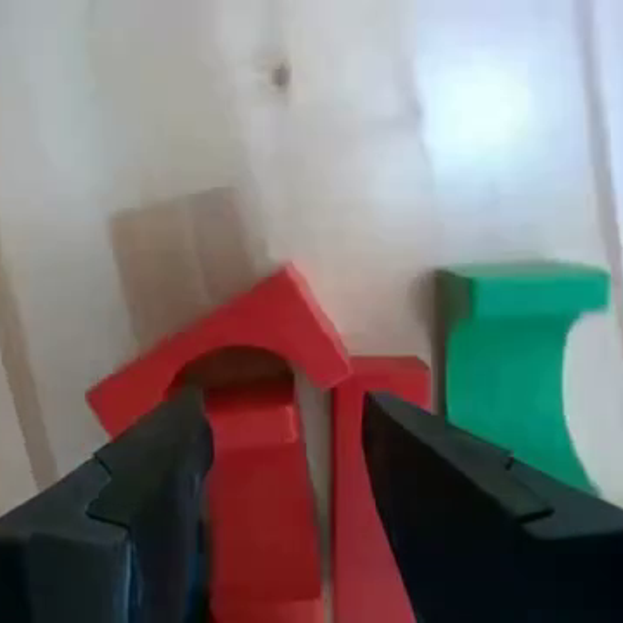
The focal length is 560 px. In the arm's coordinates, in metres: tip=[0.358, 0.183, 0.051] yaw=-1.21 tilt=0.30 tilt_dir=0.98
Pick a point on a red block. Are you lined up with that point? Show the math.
Red block: pixel (256, 468)
Spot straight below the gripper: (294, 380)
Gap right in the image ≈ -0.009 m
Gap up in the image ≈ -0.021 m
Image right, in the arm's axes = (cos(yaw), sin(yaw)) = (cos(-1.21), sin(-1.21)) = (0.353, -0.936)
Image up, in the arm's axes = (-sin(yaw), cos(yaw)) = (0.936, 0.353)
Move = gap right × image right + gap up × image up = -0.009 × (0.353, -0.936) + (-0.021) × (0.936, 0.353) = (-0.023, 0.001) m
Goal = tip + move = (0.358, 0.183) + (-0.023, 0.001) = (0.335, 0.184) m
Length of the move = √((-0.023)² + 0.001²) = 0.023 m
Lined up (within 0.02 m)? 0.023 ≥ 0.02, so no
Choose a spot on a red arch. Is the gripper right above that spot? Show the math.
Red arch: pixel (267, 319)
Spot straight below the gripper: (294, 380)
Gap right in the image ≈ -0.007 m
Gap up in the image ≈ 0.015 m
Image right, in the arm's axes = (cos(yaw), sin(yaw)) = (cos(-1.21), sin(-1.21)) = (0.353, -0.936)
Image up, in the arm's axes = (-sin(yaw), cos(yaw)) = (0.936, 0.353)
Move = gap right × image right + gap up × image up = -0.007 × (0.353, -0.936) + 0.015 × (0.936, 0.353) = (0.012, 0.012) m
Goal = tip + move = (0.358, 0.183) + (0.012, 0.012) = (0.370, 0.195) m
Length of the move = √(0.012² + 0.012²) = 0.017 m
Lined up (within 0.02 m)? 0.017 < 0.02, so yes
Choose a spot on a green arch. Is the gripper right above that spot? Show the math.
Green arch: pixel (518, 371)
Spot straight below the gripper: (294, 380)
Gap right in the image ≈ 0.052 m
Gap up in the image ≈ 0.004 m
Image right, in the arm's axes = (cos(yaw), sin(yaw)) = (cos(-1.21), sin(-1.21)) = (0.353, -0.936)
Image up, in the arm's axes = (-sin(yaw), cos(yaw)) = (0.936, 0.353)
Move = gap right × image right + gap up × image up = 0.052 × (0.353, -0.936) + 0.004 × (0.936, 0.353) = (0.022, -0.047) m
Goal = tip + move = (0.358, 0.183) + (0.022, -0.047) = (0.380, 0.136) m
Length of the move = √(0.022² + (-0.047)²) = 0.052 m
Lined up (within 0.02 m)? 0.052 ≥ 0.02, so no
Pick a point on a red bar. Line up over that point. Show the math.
Red bar: pixel (357, 499)
Spot straight below the gripper: (294, 380)
Gap right in the image ≈ 0.016 m
Gap up in the image ≈ -0.033 m
Image right, in the arm's axes = (cos(yaw), sin(yaw)) = (cos(-1.21), sin(-1.21)) = (0.353, -0.936)
Image up, in the arm's axes = (-sin(yaw), cos(yaw)) = (0.936, 0.353)
Move = gap right × image right + gap up × image up = 0.016 × (0.353, -0.936) + (-0.033) × (0.936, 0.353) = (-0.025, -0.027) m
Goal = tip + move = (0.358, 0.183) + (-0.025, -0.027) = (0.333, 0.156) m
Length of the move = √((-0.025)² + (-0.027)²) = 0.037 m
Lined up before the move (within 0.02 m)? 0.037 ≥ 0.02, so no
